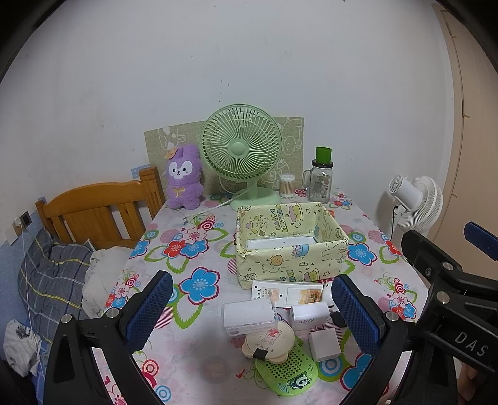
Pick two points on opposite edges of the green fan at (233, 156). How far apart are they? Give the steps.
Real size ≈ 20.7 cm
Endpoints: (204, 161), (281, 150)
Size in pixels = √((281 − 204)² + (161 − 150)²) = 78 px
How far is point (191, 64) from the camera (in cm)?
47.8
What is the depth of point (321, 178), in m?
0.582
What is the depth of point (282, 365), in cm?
20.7
